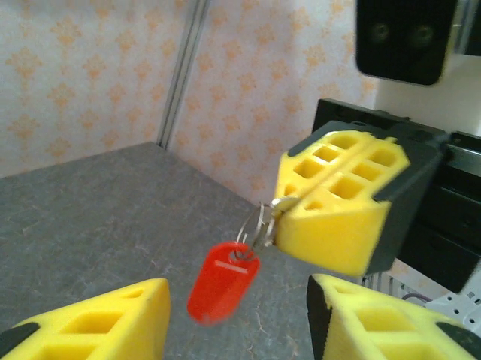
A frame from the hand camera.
Q: What side-to-side motion aligns the claw with the red tag seen at column 224, row 279 in centimetres?
A: 0.5 left
